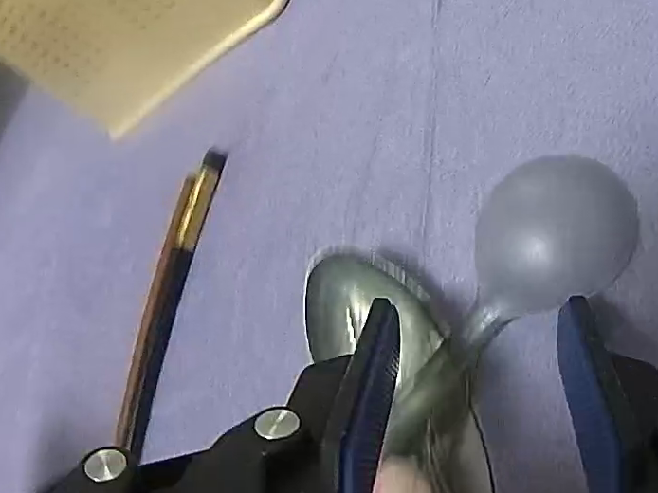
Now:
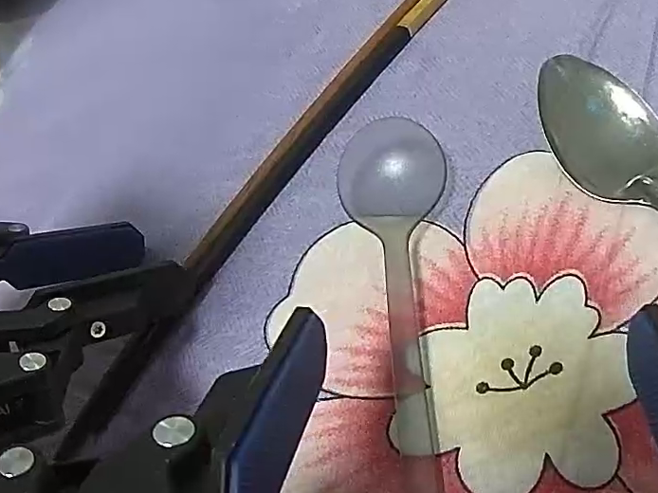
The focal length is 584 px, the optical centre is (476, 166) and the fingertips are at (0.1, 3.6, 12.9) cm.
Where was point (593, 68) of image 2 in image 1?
[353, 266]
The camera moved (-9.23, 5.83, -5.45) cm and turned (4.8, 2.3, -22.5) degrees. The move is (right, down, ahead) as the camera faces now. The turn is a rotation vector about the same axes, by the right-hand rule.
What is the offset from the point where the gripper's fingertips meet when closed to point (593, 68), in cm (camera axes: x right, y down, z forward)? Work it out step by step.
Same point in image 1: (353, 266)
Lens distortion: small
Without the rotation = (353, 266) rotated by (-4.8, -2.3, 22.5) degrees = (288, 256)
Parallax in x = 288 - 593 = -305 px
Pixels from centre = 288 - 476 = -188 px
Depth = (focal length * move right - pixels from centre * move ahead) / parallax = (584 * (-9.23) - (-188) * (-5.45)) / (-305) = (-5390.32 - 1024.6) / (-305) = -6414.92 / (-305) = 21.0 cm
Right of the camera = (x - centre x) * depth / focal length = (593 - 476) * 21.0 / 584 = 4.2 cm
Down from the camera = (y - centre y) * depth / focal length = (68 - 166) * 21.0 / 584 = -3.5 cm
Offset = (right, down, depth) - fingertips = (4.2, -3.5, 21.0) - (0.1, 3.6, 12.9) = (4.1, -7.1, 8.1) cm
Between the fingers? no
